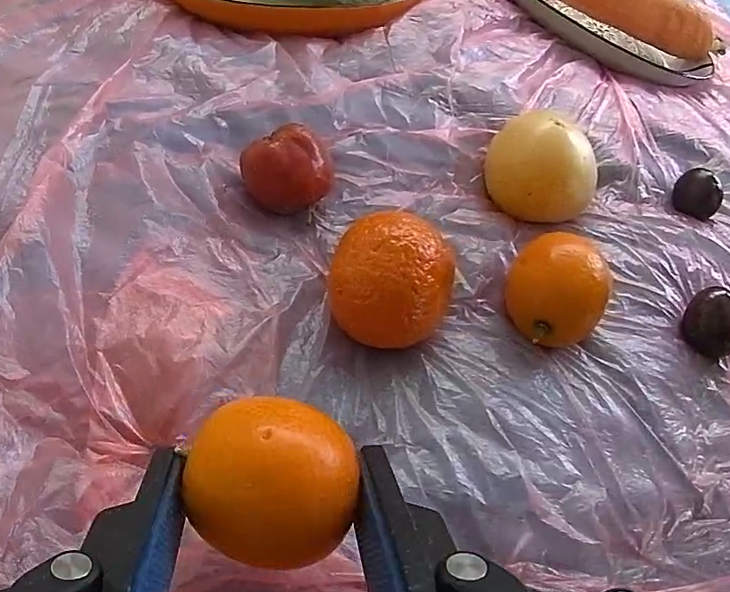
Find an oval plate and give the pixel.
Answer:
[618,44]

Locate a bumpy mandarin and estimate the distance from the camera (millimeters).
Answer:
[391, 278], 165 millimeters

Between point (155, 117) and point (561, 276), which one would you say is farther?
point (155, 117)

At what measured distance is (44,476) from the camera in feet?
0.382

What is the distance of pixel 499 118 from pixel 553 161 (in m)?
0.049

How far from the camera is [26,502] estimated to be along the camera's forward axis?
11.0 cm

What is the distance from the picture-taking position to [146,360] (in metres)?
0.150

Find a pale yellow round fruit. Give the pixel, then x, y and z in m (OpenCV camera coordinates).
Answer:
(539, 164), at (0.073, -0.054, 0.214)

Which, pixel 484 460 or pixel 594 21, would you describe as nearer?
pixel 484 460

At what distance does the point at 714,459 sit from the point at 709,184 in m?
0.139

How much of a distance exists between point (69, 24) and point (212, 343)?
221 millimetres

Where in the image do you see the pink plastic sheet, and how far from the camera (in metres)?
[12, 273], 0.144 metres

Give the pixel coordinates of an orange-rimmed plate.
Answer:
(224, 10)

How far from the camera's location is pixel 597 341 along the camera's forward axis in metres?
0.196

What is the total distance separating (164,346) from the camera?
15.5 centimetres

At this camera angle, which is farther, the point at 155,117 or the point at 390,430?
the point at 155,117

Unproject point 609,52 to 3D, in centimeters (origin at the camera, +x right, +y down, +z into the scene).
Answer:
(16.8, -15.9, 31.2)

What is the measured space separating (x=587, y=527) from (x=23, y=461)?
0.552 ft

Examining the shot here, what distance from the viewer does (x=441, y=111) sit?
9.59 inches

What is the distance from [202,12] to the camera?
264 mm

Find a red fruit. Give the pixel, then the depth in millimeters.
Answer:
[287,164], 191 millimeters

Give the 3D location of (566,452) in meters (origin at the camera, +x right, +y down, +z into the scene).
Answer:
(0.068, 0.050, 0.168)

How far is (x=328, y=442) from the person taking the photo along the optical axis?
10.4 centimetres
